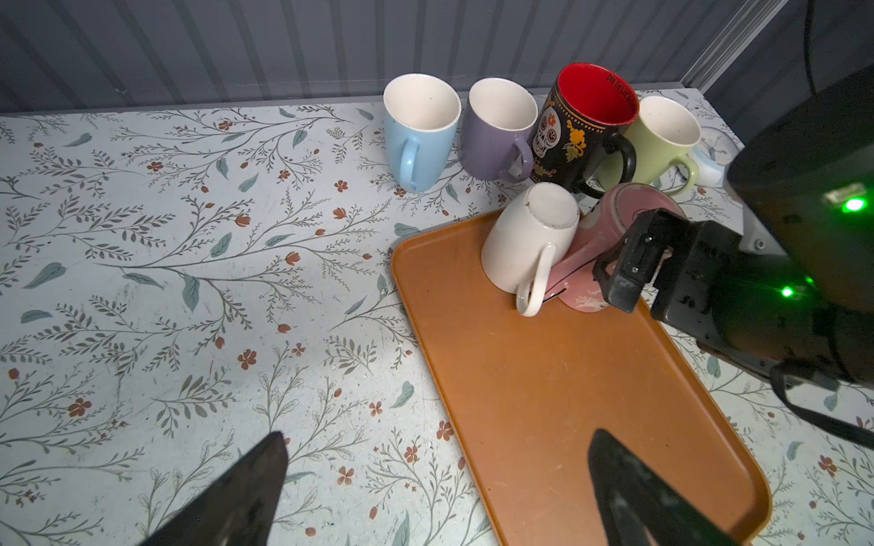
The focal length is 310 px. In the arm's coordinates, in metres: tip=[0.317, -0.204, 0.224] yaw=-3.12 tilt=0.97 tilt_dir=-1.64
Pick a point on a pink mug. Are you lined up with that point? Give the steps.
Pink mug: at (586, 264)
Spot straight below the gripper: (404, 453)
Gap right in the image ≈ 0.165 m
Gap up in the image ≈ 0.147 m
Image right, in the arm's axes = (cos(yaw), sin(yaw)) = (cos(-3.12), sin(-3.12)) = (-1.000, -0.022)
Image up, in the arm's axes = (-sin(yaw), cos(yaw)) = (0.022, -1.000)
Move = gap right · image right + gap up · image up = 0.165 · (-1.000, -0.022) + 0.147 · (0.022, -1.000) = (-0.162, -0.151) m
Goal = tip + move = (0.317, -0.204) + (-0.162, -0.151) = (0.155, -0.355) m
Distance to move = √((-0.162)² + (-0.151)²) = 0.221 m
Lined up (within 0.02 m)? 0.221 ≥ 0.02, so no
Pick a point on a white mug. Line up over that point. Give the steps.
White mug: at (525, 246)
Spot straight below the gripper: (404, 453)
Gap right in the image ≈ 0.104 m
Gap up in the image ≈ 0.161 m
Image right, in the arm's axes = (cos(yaw), sin(yaw)) = (cos(-3.12), sin(-3.12)) = (-1.000, -0.022)
Image up, in the arm's axes = (-sin(yaw), cos(yaw)) = (0.022, -1.000)
Move = gap right · image right + gap up · image up = 0.104 · (-1.000, -0.022) + 0.161 · (0.022, -1.000) = (-0.100, -0.163) m
Goal = tip + move = (0.317, -0.204) + (-0.100, -0.163) = (0.217, -0.367) m
Distance to move = √((-0.100)² + (-0.163)²) = 0.191 m
Lined up before moving (within 0.02 m)? 0.191 ≥ 0.02, so no
